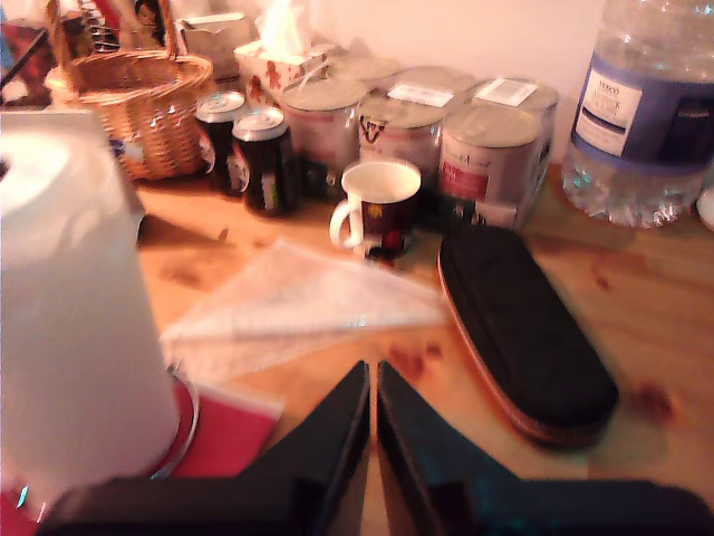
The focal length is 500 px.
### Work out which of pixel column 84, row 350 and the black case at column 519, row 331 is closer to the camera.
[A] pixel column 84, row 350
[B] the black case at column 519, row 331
A

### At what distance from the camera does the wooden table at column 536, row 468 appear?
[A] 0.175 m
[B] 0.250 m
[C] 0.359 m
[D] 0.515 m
C

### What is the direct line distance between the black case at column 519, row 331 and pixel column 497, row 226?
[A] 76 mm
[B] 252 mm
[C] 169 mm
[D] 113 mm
C

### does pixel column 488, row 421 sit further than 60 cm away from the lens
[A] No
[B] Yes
A

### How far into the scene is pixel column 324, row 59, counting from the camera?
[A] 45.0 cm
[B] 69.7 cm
B

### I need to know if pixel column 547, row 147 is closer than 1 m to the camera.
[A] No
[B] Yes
B

